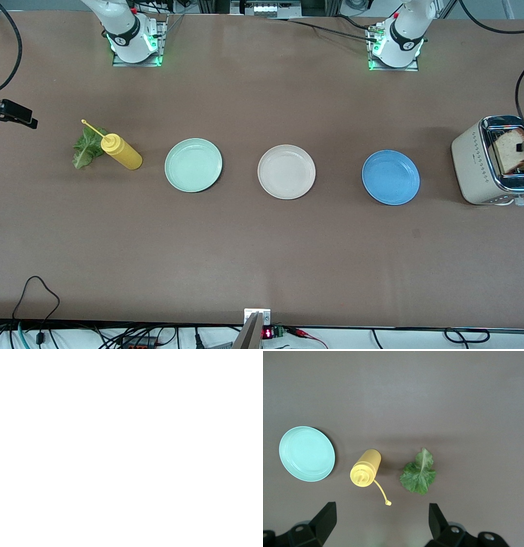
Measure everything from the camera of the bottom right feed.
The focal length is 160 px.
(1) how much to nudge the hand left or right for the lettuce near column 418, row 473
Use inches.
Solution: Something like 3.9 in to the right.
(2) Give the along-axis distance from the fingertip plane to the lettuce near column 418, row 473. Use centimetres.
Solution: Still 37.7 cm.
